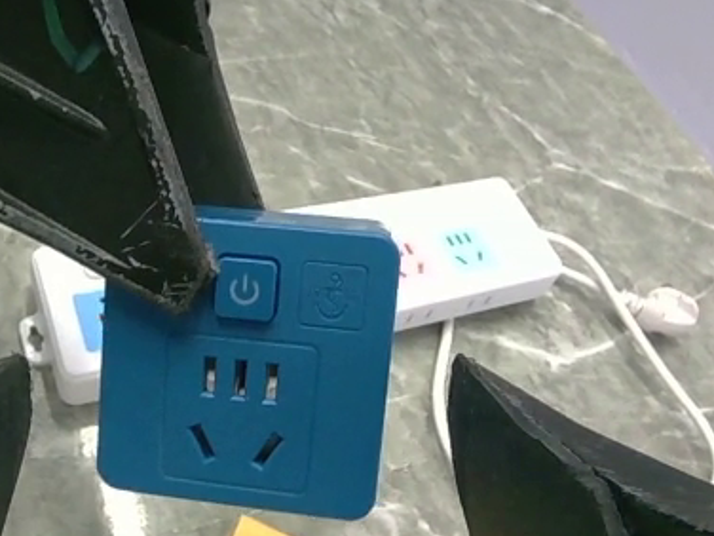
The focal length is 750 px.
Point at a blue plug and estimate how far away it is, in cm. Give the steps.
Position in the image: (244, 402)
Edge pixels: (230, 503), (259, 212)
Apparent size = √((259 − 230)² + (503 − 212)²) = 292 px
Actual size ≈ 6.0 cm
Distance = focal length × actual size ÷ apparent size = 750 × 6.0 ÷ 292 = 15.4 cm
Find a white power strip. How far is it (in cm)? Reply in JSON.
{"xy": [477, 251], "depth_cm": 44.0}
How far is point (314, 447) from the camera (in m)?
0.151
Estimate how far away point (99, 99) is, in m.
0.142
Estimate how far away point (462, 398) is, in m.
0.138
